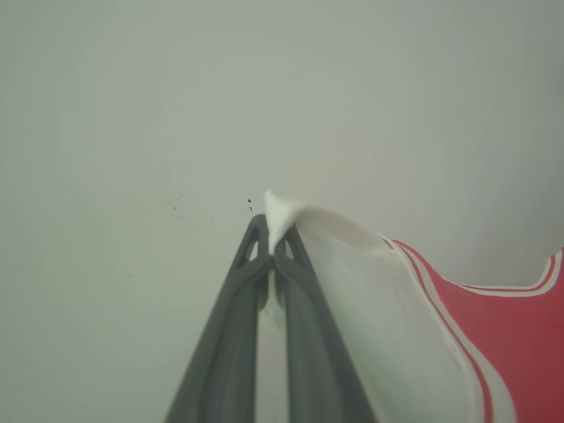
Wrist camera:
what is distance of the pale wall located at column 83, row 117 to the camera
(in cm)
37.2 centimeters

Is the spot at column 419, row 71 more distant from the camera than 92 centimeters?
no

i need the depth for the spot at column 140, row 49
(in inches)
15.1 inches

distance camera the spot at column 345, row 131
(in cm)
47.8 centimeters

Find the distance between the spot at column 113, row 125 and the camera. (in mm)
385 millimeters

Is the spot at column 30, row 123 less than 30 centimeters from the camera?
no

